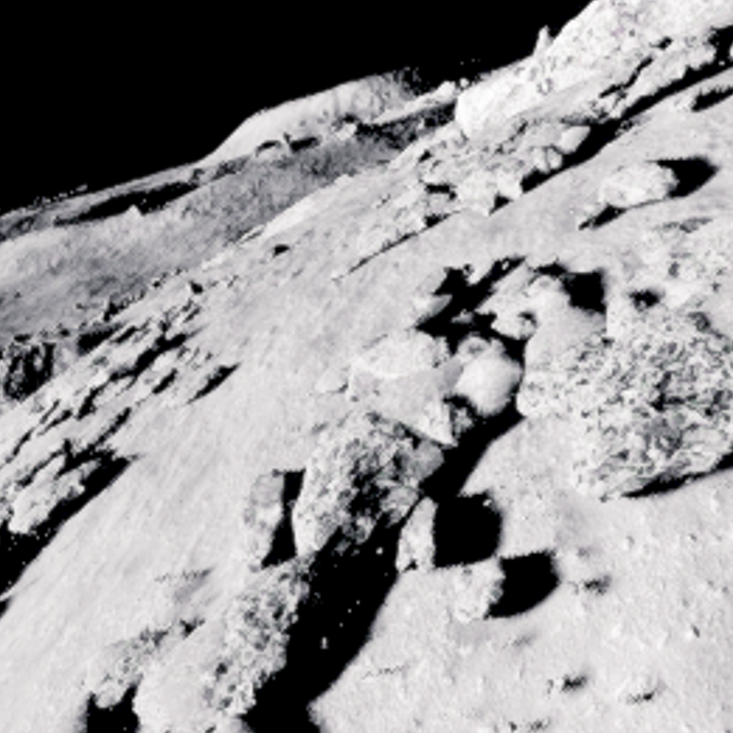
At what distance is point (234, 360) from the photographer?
625 inches

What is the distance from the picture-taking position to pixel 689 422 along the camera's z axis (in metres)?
6.86

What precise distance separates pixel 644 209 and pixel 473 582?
5.43 metres

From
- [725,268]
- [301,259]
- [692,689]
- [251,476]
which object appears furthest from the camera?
[301,259]

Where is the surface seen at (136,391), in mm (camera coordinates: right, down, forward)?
(-4663, 352, 18907)

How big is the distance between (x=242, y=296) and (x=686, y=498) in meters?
15.7

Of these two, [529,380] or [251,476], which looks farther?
[251,476]

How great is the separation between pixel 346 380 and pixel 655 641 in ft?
19.7

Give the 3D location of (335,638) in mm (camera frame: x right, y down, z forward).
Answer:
(-248, 2253, 8365)

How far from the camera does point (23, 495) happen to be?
606 inches

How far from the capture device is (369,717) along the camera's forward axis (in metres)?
7.46

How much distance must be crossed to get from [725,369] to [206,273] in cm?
2720

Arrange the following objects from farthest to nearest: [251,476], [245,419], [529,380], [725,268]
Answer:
[245,419] → [251,476] → [529,380] → [725,268]

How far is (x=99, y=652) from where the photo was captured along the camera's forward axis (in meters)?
9.67

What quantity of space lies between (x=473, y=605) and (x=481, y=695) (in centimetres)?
60

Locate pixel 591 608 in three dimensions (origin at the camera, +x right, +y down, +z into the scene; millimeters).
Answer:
(1610, 1643, 6768)

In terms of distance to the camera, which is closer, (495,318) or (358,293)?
(495,318)

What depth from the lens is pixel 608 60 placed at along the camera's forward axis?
70.8ft

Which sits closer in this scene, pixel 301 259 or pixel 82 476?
pixel 82 476

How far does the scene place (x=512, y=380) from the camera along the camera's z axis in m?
8.93

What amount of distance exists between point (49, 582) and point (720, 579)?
30.5ft

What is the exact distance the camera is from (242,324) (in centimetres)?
1817

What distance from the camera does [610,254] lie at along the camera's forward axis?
10.0m
